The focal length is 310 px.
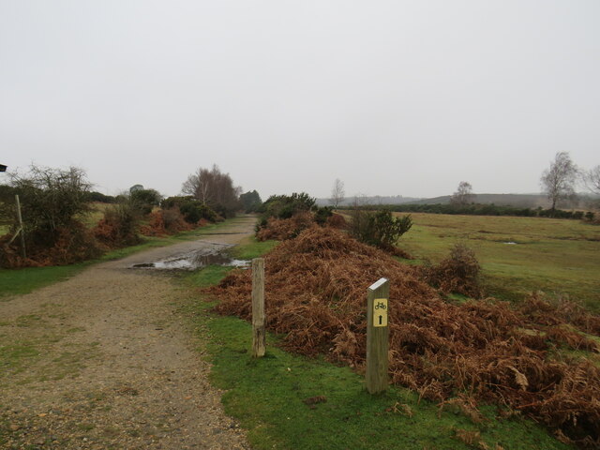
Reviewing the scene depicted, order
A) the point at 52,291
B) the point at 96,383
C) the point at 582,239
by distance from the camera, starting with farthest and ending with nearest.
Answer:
the point at 582,239 → the point at 52,291 → the point at 96,383

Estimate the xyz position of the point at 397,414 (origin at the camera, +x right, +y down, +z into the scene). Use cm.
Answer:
(105, 204, 335)

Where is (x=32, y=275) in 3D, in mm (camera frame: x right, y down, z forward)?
(-8914, 1670, 10367)

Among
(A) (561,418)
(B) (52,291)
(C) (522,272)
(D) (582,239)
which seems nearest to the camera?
(A) (561,418)

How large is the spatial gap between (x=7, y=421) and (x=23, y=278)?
874 cm

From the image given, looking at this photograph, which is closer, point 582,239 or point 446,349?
point 446,349

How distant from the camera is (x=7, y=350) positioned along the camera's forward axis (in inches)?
196

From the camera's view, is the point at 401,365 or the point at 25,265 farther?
the point at 25,265

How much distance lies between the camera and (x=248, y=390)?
393cm

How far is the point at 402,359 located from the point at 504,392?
1248mm

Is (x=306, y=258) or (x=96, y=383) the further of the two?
(x=306, y=258)

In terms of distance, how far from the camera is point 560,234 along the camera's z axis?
25.5 metres

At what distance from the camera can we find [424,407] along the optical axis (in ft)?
11.5

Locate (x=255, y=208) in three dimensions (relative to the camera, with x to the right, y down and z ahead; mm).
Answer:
(-10434, -3844, 72938)

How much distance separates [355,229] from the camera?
15602 mm

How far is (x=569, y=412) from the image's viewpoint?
324 cm

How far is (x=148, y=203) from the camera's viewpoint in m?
29.4

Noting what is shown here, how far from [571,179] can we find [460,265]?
196 feet

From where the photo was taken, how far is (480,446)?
2.89 metres

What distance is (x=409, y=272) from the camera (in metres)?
9.51

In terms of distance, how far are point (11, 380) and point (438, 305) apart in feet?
23.2

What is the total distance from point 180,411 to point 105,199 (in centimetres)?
4176

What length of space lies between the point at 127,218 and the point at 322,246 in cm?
1352
